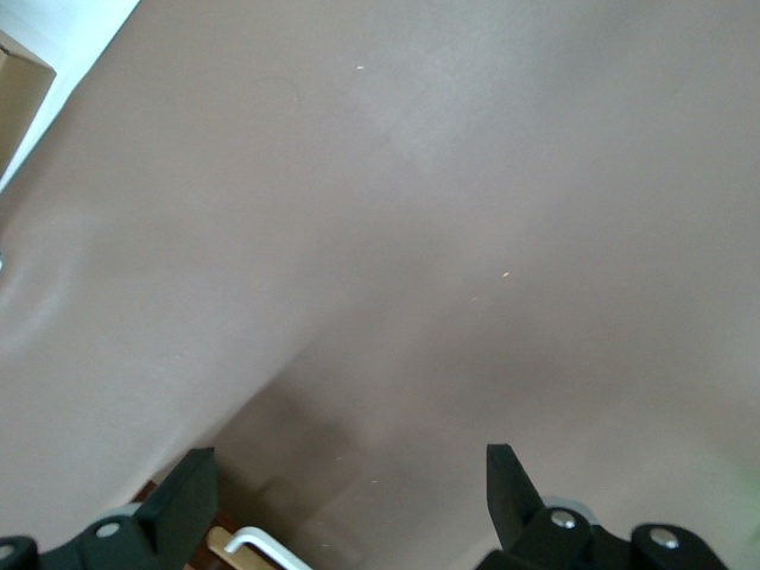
Say how far the tool tip is from the white handle.
1. 35.7 centimetres 2. 65.8 centimetres 3. 223.7 centimetres 4. 121.3 centimetres
Answer: 1
